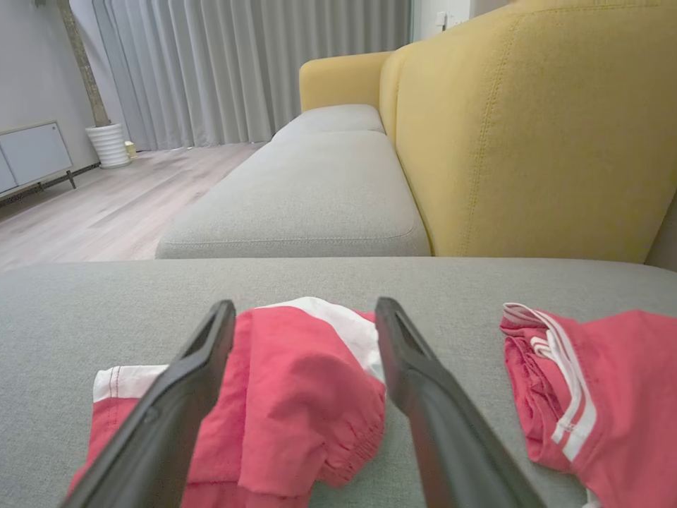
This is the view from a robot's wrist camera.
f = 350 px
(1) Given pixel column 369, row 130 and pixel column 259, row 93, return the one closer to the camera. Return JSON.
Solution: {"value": "pixel column 369, row 130"}
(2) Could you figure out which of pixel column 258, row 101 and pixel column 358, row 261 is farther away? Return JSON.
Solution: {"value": "pixel column 258, row 101"}
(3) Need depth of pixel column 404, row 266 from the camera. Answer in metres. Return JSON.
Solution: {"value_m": 0.46}
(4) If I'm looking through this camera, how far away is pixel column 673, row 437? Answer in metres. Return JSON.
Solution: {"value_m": 0.21}
